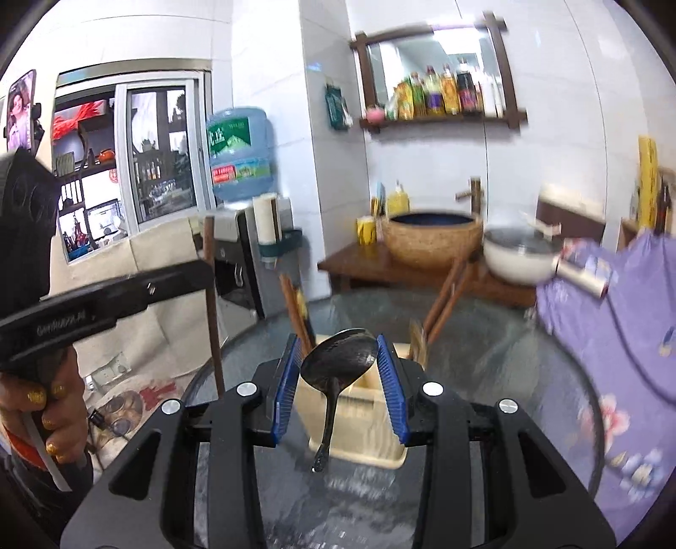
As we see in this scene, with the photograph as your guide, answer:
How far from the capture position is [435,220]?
103.9 centimetres

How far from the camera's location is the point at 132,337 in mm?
843

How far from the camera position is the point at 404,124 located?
104.9cm

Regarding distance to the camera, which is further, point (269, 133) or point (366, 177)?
point (366, 177)

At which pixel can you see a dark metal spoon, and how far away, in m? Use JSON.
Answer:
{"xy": [338, 365], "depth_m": 0.116}

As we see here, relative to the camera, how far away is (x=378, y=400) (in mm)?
216

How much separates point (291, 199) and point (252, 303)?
470mm

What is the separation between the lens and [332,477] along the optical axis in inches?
10.28

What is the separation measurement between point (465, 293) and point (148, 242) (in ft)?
3.920

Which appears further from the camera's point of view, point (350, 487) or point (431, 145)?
point (431, 145)

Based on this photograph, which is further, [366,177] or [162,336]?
[366,177]

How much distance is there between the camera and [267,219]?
35.04 inches

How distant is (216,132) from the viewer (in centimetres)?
82.9

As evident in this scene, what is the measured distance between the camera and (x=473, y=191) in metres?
0.923

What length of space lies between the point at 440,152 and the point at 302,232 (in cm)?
72.0

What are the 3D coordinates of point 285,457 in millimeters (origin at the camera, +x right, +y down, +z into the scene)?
(-74, 261, 294)

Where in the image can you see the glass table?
(528, 380)

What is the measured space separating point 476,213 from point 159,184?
1.408m

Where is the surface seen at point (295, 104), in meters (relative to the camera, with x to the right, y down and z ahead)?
(-0.170, -0.675, 0.876)
